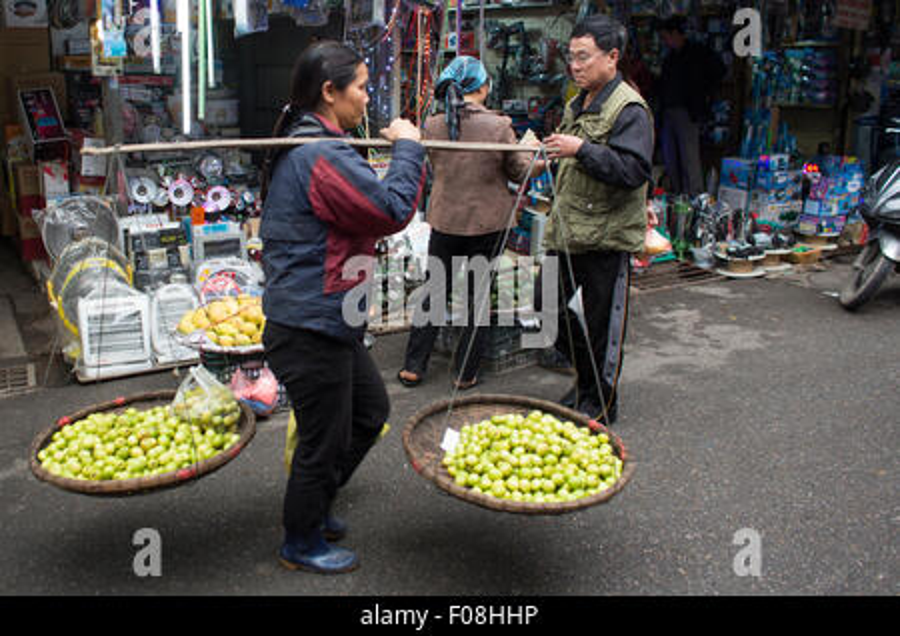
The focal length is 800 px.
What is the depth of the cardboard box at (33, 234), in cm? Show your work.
Edge pixels: (22, 214), (34, 260)
Real size: about 37.2 cm
Apparent size = sqrt((34 - 22)^2 + (260 - 214)^2) = 48 px
Depth = focal length * real size / apparent size = 800 * 37.2 / 48 = 620.0 cm
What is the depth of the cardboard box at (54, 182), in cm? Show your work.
Edge pixels: (50, 160), (50, 202)
Real size: about 31.1 cm
Apparent size = 202 - 160 = 42 px
Depth = focal length * real size / apparent size = 800 * 31.1 / 42 = 592.4 cm
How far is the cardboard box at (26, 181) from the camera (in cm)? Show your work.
Edge pixels: (26, 161), (26, 196)
Real size: about 27.3 cm
Apparent size = 196 - 161 = 35 px
Depth = focal length * real size / apparent size = 800 * 27.3 / 35 = 624.0 cm
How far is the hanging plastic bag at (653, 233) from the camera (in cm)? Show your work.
Edge pixels: (652, 202), (644, 259)
Real size: about 27.9 cm
Apparent size = sqrt((652 - 644)^2 + (259 - 202)^2) = 58 px
Depth = focal length * real size / apparent size = 800 * 27.9 / 58 = 384.8 cm
